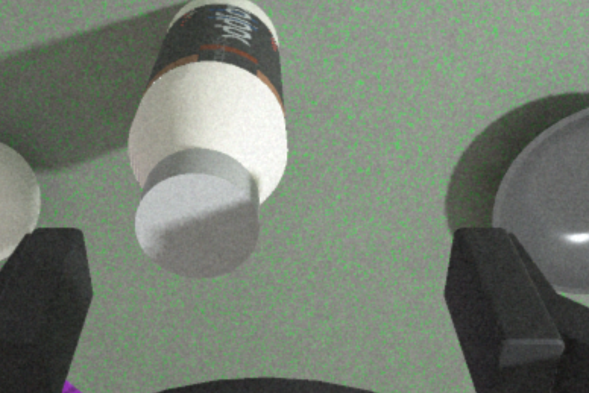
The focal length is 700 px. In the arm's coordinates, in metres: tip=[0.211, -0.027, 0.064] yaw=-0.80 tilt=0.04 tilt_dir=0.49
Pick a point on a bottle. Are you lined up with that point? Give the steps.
Bottle: at (208, 137)
Going straight down, the gripper lands at: (264, 119)
Error right in the image ≈ -0.014 m
Error up in the image ≈ 0.003 m
Image right, in the arm's axes = (cos(yaw), sin(yaw)) = (cos(-0.80), sin(-0.80)) = (0.697, -0.717)
Image up, in the arm's axes = (-sin(yaw), cos(yaw)) = (0.717, 0.697)
Move = error right × image right + error up × image up = -0.014 × (0.697, -0.717) + 0.003 × (0.717, 0.697) = (-0.008, 0.012) m
Goal = tip + move = (0.211, -0.027) + (-0.008, 0.012) = (0.203, -0.015) m
Distance to move = √((-0.008)² + 0.012²) = 0.014 m
Lined up (within 0.02 m)? 0.014 < 0.02, so yes
